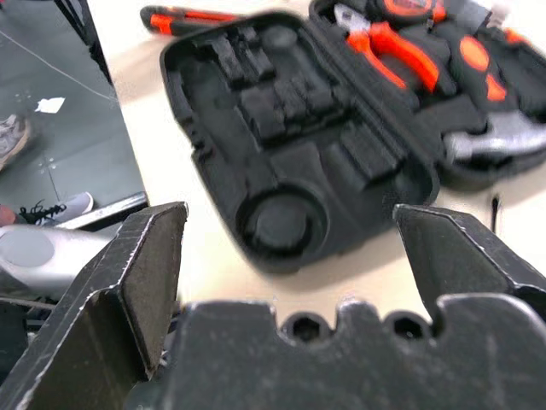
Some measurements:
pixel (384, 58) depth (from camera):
29 centimeters
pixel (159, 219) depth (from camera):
8 centimeters
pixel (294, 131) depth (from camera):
26 centimeters
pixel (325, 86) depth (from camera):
28 centimeters
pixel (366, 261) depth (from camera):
22 centimeters
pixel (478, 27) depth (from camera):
30 centimeters
